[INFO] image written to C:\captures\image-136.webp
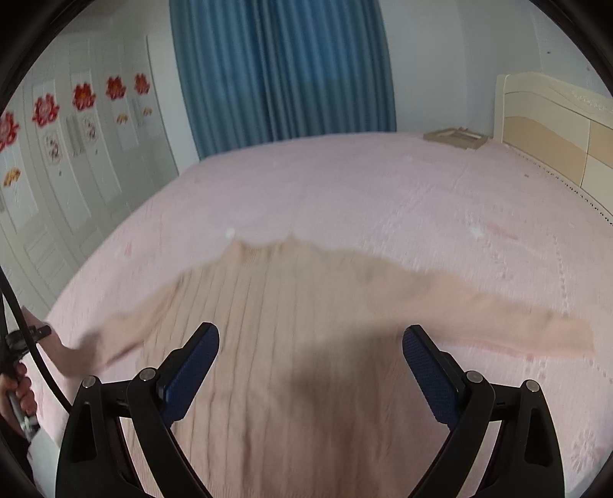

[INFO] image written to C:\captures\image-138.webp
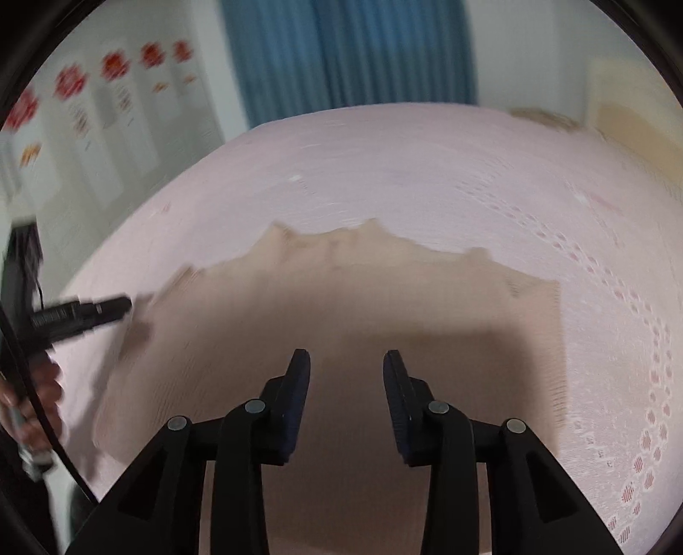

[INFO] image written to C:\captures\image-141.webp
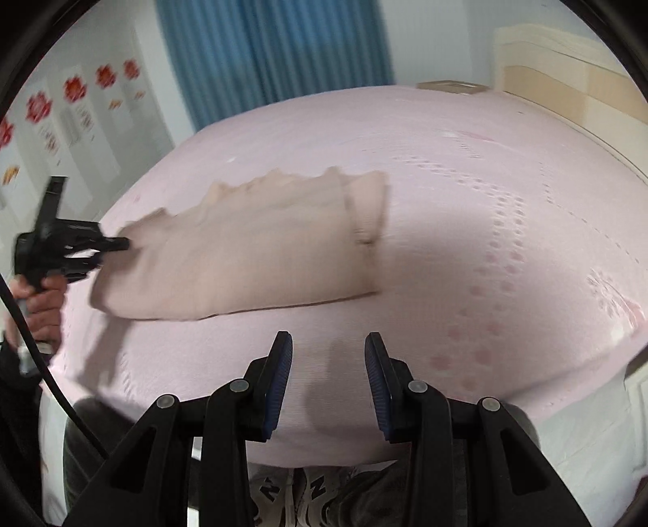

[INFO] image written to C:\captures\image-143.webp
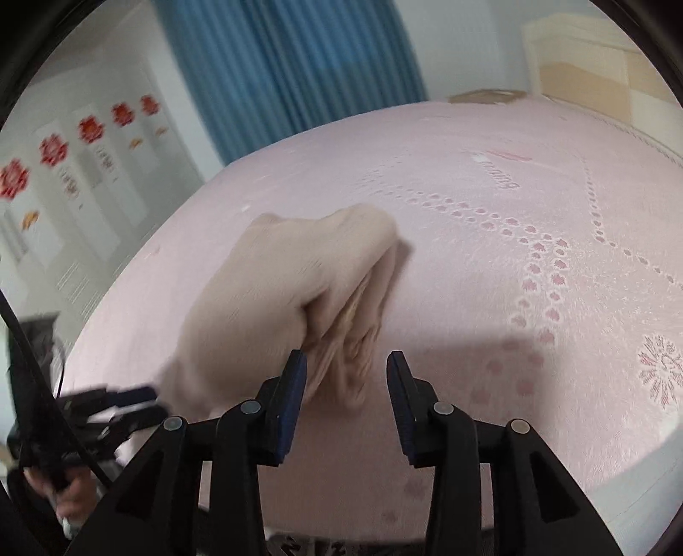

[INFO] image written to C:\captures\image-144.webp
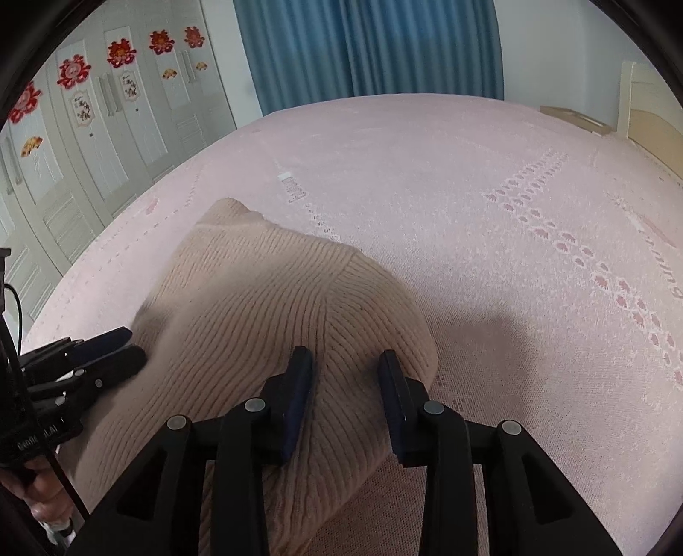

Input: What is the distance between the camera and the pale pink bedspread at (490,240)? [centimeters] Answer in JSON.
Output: {"value_cm": 20.5}
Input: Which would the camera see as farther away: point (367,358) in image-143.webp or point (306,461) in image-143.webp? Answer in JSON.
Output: {"value": "point (367,358) in image-143.webp"}
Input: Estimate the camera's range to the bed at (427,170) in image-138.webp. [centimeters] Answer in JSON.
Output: {"value_cm": 40.5}
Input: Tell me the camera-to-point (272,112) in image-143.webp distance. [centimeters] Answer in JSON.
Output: {"value_cm": 184.1}
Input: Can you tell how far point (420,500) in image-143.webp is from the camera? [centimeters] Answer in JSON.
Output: {"value_cm": 11.8}
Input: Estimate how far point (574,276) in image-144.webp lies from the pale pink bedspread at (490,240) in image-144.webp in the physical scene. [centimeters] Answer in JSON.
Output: {"value_cm": 8.5}
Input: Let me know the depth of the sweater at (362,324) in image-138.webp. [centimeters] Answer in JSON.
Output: {"value_cm": 19.4}
